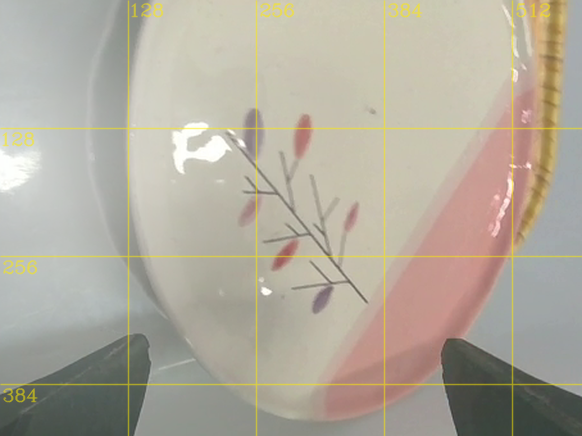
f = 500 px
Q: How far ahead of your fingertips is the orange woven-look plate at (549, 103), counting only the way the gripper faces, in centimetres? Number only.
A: 16.0
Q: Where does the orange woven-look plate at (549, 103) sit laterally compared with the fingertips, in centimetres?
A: 13.1 right
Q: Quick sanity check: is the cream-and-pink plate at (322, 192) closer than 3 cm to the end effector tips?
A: nope
